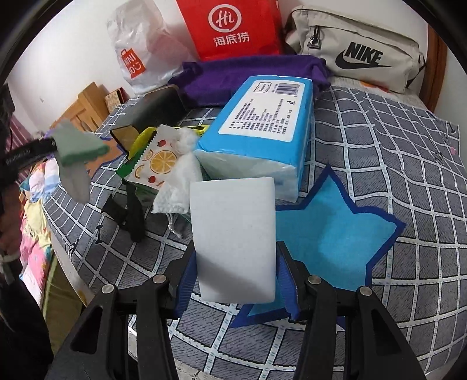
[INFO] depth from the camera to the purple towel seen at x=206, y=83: 357mm.
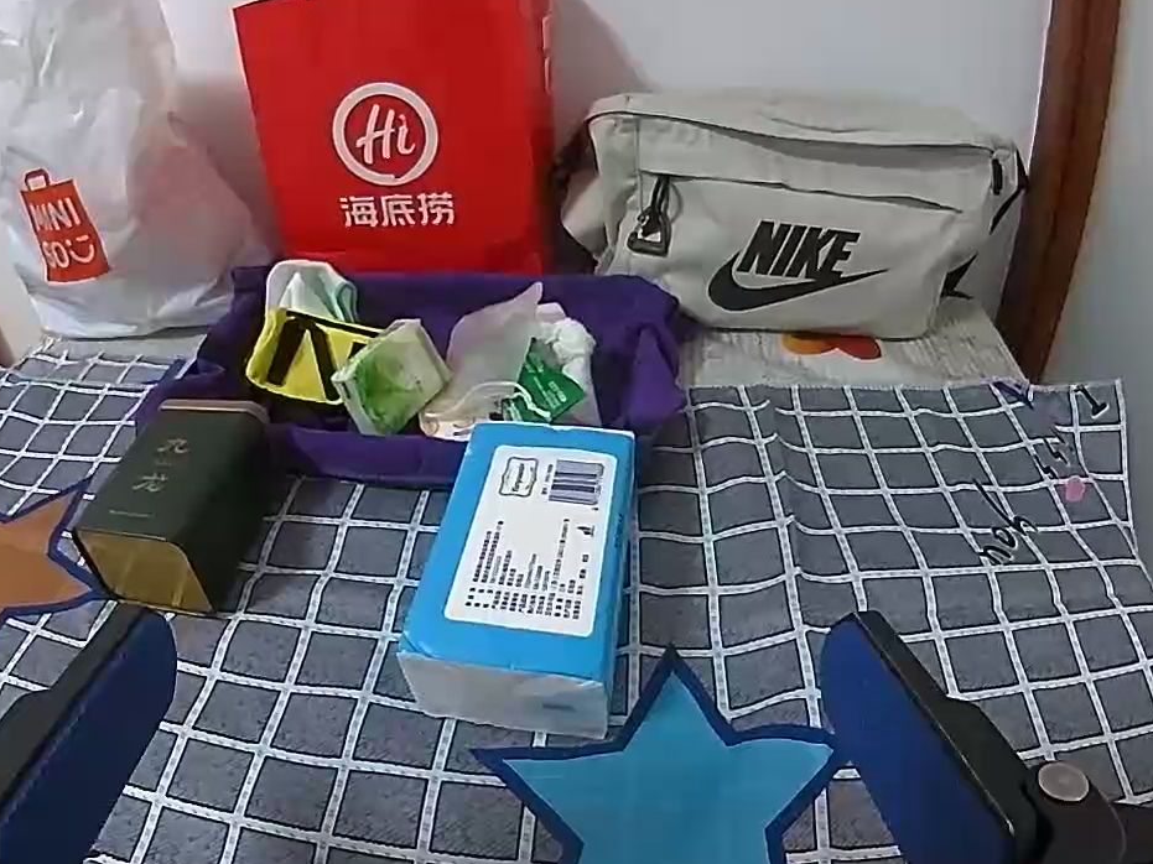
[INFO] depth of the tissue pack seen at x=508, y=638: 306mm.
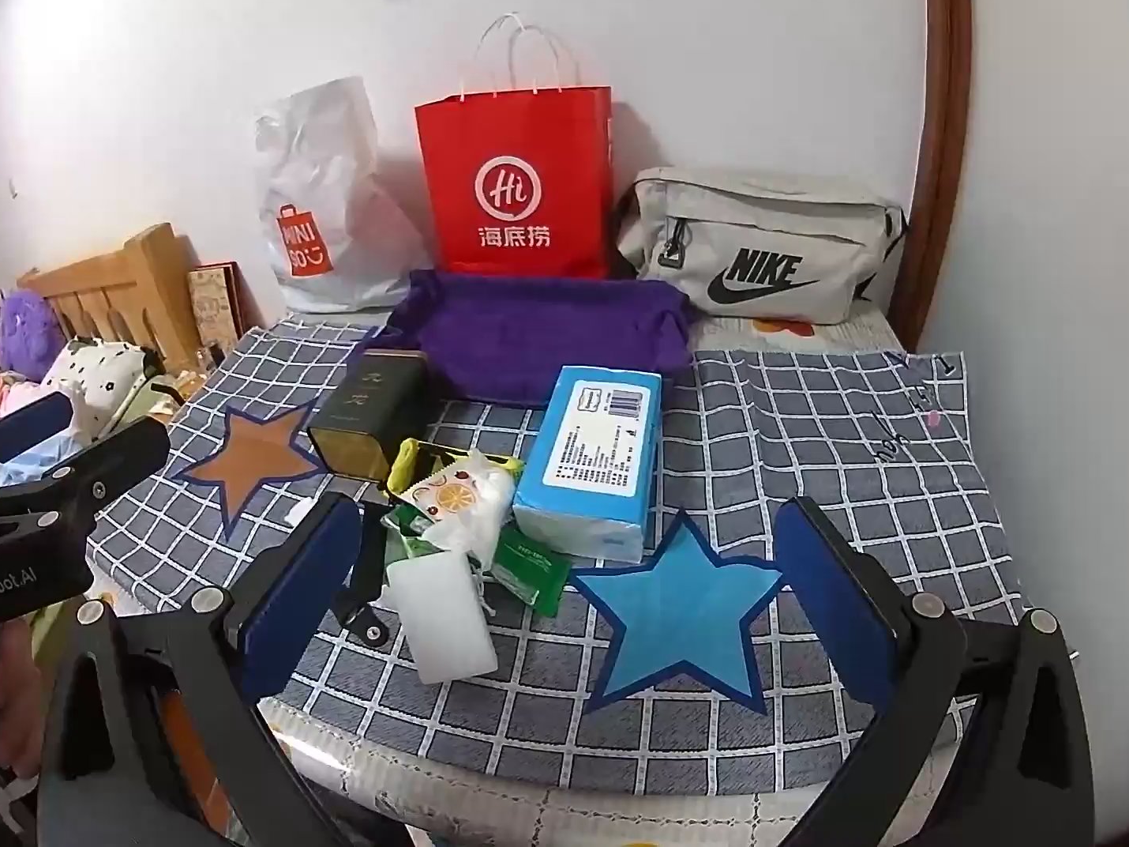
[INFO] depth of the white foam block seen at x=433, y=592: 261mm.
